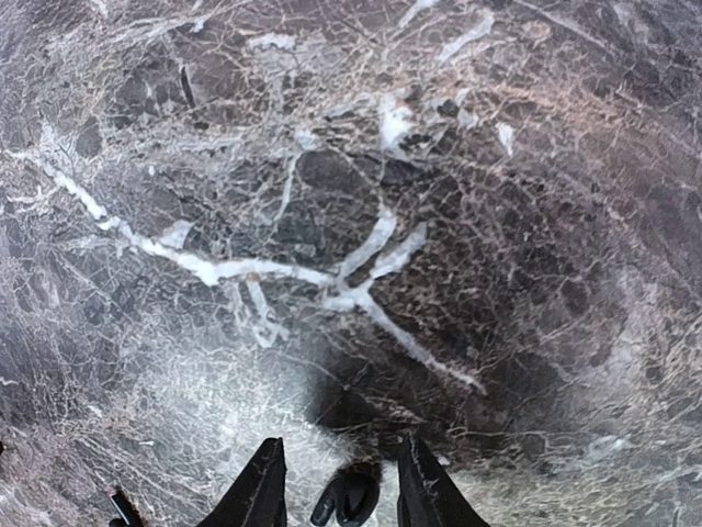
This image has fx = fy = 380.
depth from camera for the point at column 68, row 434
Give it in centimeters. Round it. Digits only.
14
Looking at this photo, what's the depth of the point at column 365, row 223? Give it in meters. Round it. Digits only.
0.10
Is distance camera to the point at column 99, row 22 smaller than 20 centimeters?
yep
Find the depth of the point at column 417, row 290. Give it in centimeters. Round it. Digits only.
10
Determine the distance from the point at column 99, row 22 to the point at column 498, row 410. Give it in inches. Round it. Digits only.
8
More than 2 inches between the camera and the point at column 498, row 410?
yep
